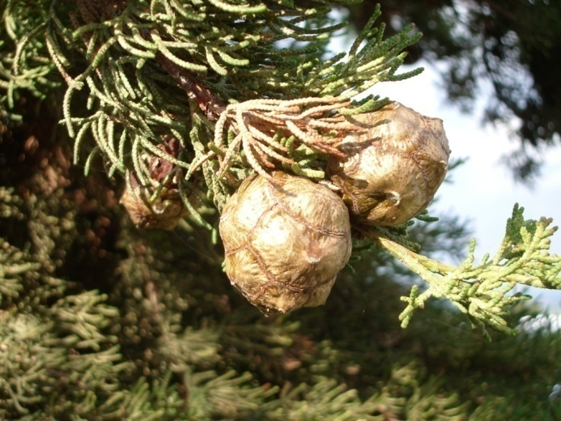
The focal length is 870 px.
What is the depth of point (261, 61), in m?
0.223
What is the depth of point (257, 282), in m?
0.189
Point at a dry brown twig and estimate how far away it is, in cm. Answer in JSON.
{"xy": [276, 126], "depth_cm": 20.1}
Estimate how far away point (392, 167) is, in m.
0.191
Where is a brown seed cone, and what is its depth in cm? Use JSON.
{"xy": [284, 241], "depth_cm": 18.4}
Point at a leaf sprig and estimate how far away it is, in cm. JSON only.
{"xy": [486, 275], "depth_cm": 19.2}
